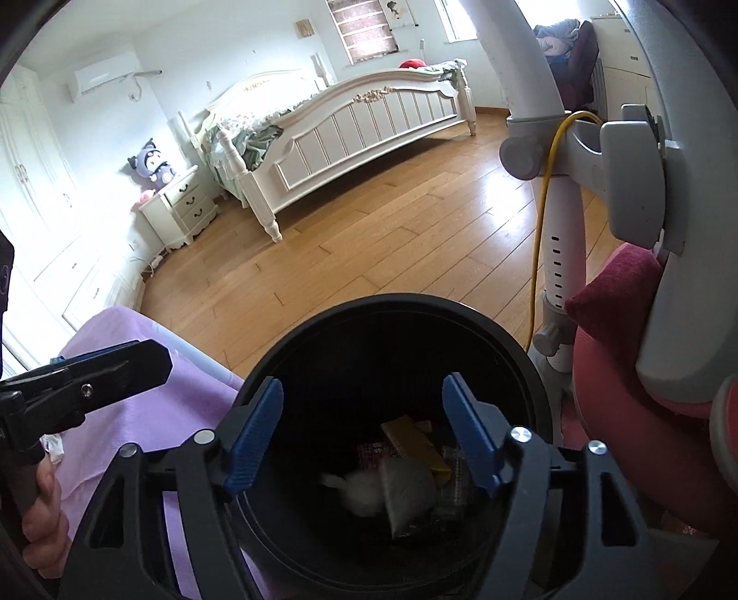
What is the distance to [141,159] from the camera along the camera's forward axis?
183.3cm

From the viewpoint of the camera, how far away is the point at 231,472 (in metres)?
0.065

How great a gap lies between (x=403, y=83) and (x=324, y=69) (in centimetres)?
218.9

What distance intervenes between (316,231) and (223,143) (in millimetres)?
690

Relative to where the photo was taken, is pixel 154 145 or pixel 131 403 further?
pixel 154 145

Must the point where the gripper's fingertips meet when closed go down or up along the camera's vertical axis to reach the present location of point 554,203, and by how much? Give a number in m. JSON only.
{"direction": "up", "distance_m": 0.163}

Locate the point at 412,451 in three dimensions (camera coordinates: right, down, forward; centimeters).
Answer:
(7.6, 21.1, 37.9)

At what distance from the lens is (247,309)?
1164 millimetres

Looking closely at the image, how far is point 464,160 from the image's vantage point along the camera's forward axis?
1576 mm

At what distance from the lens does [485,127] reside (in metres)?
2.061

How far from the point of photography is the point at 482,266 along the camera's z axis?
0.899 meters

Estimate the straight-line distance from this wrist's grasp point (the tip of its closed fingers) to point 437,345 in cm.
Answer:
17.0

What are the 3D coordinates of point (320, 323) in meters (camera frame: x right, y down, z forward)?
(-0.042, 0.015, 0.290)

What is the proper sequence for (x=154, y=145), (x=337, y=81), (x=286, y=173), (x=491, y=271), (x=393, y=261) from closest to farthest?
(x=491, y=271), (x=393, y=261), (x=286, y=173), (x=154, y=145), (x=337, y=81)

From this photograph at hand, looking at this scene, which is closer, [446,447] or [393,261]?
[446,447]

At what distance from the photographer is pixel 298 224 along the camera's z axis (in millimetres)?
1592

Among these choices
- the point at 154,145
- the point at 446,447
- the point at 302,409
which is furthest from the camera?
the point at 154,145

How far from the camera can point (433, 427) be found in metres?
0.421

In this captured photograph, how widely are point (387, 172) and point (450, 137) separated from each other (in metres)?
0.837

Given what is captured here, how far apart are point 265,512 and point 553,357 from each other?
1.719 feet

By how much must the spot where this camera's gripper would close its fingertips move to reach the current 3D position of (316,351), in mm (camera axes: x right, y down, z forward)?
(-50, 9, 171)

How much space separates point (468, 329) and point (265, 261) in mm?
1348

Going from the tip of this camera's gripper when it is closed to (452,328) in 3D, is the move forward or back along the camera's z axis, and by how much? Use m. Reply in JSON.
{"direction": "forward", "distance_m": 0.125}

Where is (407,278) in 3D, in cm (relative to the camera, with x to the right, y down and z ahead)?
(16.0, -10.6, 97.4)

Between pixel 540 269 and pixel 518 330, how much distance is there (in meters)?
0.273

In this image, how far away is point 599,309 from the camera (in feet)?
0.650
